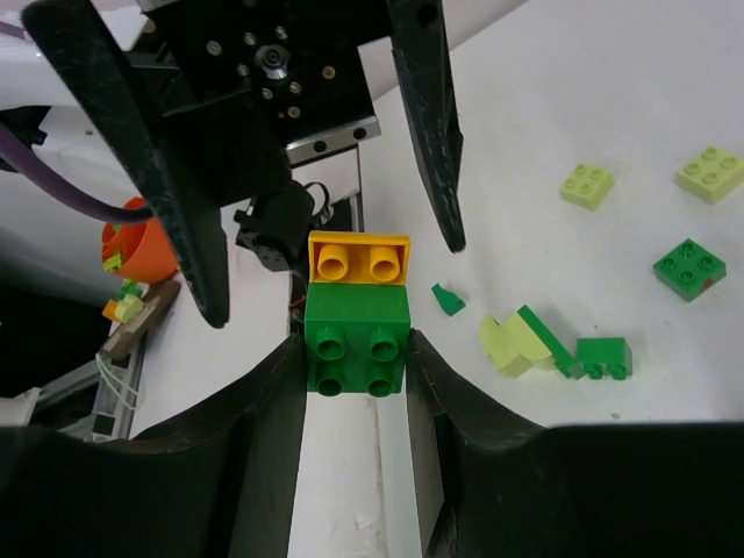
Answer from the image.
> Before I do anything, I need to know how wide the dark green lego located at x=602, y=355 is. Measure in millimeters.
36 millimeters
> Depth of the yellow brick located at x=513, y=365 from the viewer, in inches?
14.5 inches
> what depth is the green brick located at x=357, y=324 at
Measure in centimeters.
13.6 centimeters
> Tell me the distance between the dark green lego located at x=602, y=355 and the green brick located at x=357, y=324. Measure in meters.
0.253 meters
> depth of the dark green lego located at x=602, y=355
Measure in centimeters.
32.3 centimeters
